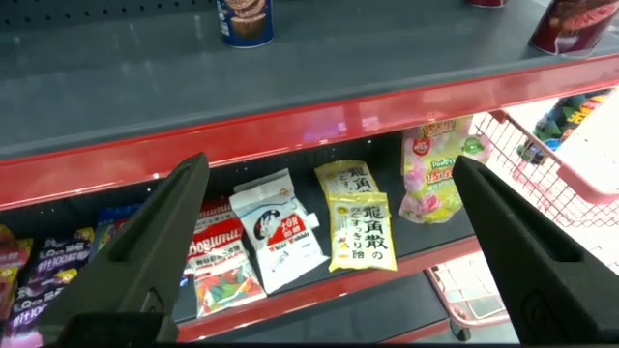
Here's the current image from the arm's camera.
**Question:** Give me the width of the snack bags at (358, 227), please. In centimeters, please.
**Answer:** roughly 12.6 centimeters

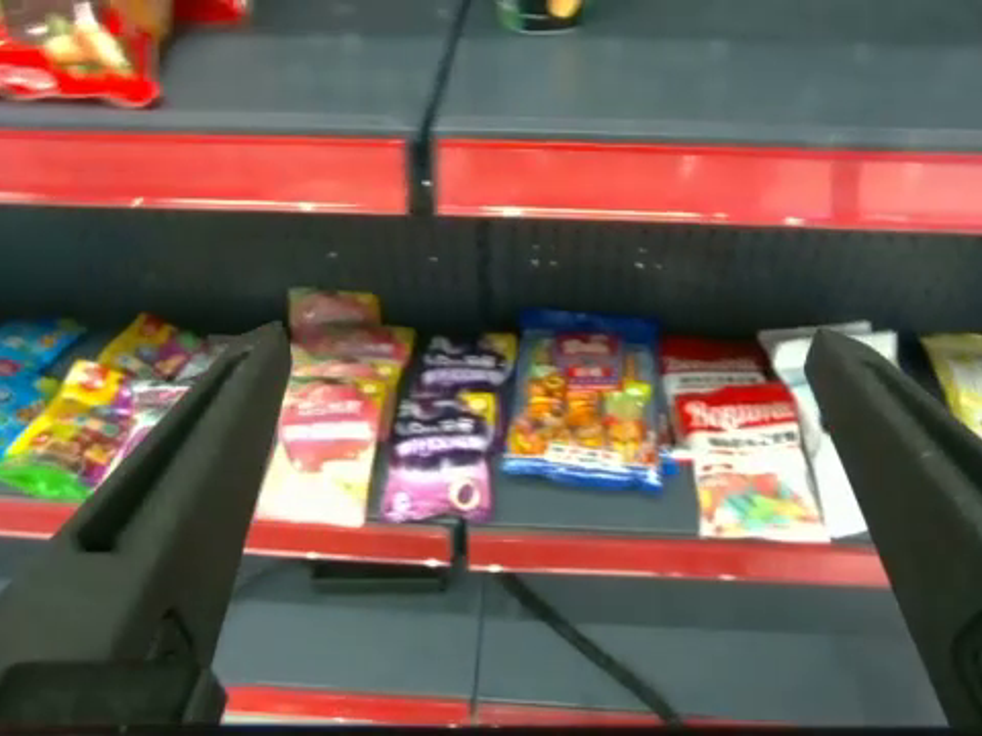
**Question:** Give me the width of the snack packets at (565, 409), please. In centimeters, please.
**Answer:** roughly 16.1 centimeters

